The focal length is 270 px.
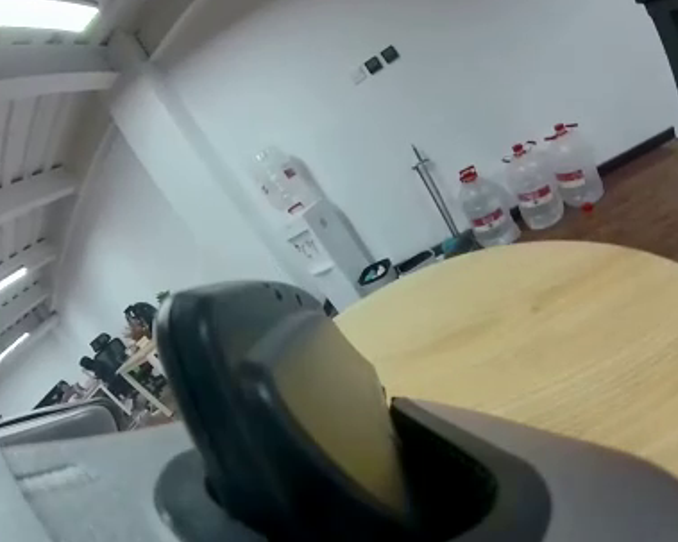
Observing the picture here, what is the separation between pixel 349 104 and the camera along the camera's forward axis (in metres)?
1.51

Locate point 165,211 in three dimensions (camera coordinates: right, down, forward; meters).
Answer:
(-1.561, -0.524, 2.178)

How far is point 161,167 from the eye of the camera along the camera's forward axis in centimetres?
179.0

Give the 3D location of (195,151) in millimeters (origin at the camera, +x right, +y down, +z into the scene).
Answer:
(-1010, -835, 1689)

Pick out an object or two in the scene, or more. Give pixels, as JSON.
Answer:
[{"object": "dark slab", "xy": [265, 390]}, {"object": "table", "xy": [614, 355]}]

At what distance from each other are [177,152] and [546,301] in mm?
2207

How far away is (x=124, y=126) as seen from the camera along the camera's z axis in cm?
167.7

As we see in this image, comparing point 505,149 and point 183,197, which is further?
point 183,197

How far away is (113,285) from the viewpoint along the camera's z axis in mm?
2893

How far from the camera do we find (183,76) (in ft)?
5.14

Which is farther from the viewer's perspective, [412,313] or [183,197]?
[183,197]

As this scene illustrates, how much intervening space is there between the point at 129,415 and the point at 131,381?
1882 millimetres

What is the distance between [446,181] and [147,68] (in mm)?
2308

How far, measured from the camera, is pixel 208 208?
6.145 feet

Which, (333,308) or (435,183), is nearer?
(435,183)

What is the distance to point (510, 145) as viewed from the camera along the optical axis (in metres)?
1.38

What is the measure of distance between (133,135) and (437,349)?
2511 millimetres

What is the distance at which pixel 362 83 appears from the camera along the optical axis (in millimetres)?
1434
